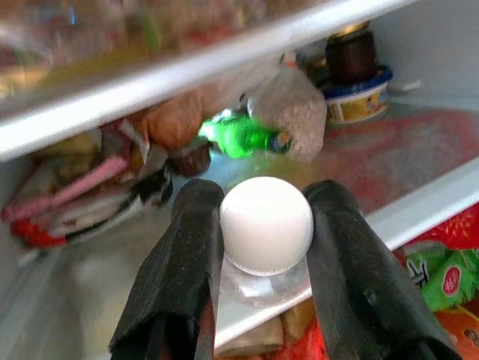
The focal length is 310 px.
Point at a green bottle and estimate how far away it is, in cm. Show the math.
Position in the image: (244, 136)
Opposite edges: (233, 158), (253, 119)
Apparent size = √((253 - 233)² + (158 - 119)²) = 44 px
Physical size ≈ 6.4 cm
Depth = focal length × physical size / apparent size = 310 × 6.4 / 44 = 45.1 cm
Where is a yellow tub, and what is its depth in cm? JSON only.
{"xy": [358, 100], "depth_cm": 42.0}
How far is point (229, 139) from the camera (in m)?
0.442
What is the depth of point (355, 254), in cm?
6.5
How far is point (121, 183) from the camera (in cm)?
38.0
